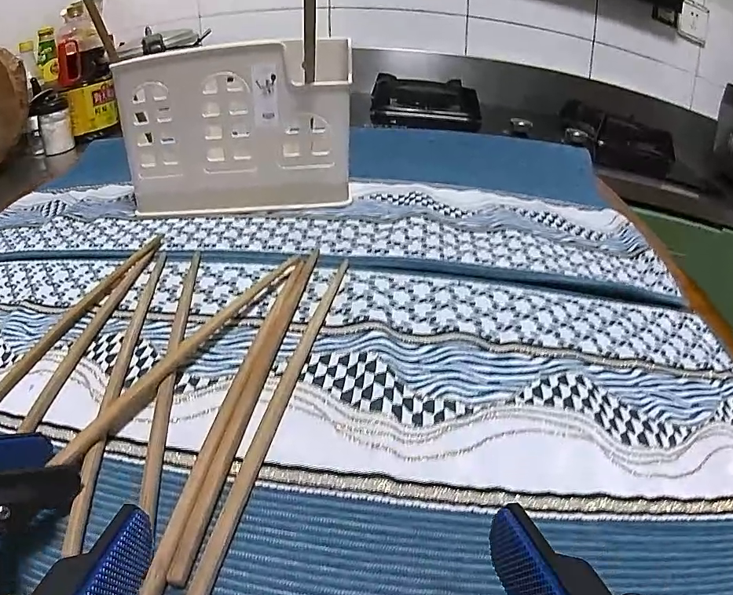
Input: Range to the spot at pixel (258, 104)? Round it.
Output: Roughly 0.35m.
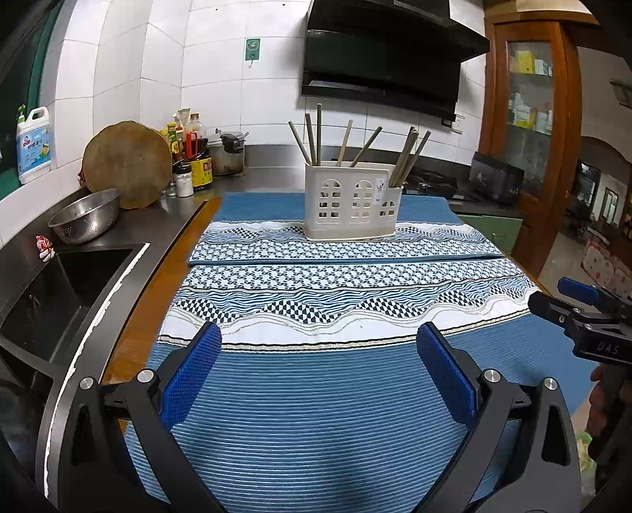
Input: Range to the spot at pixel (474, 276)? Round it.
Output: Roughly 0.39m.
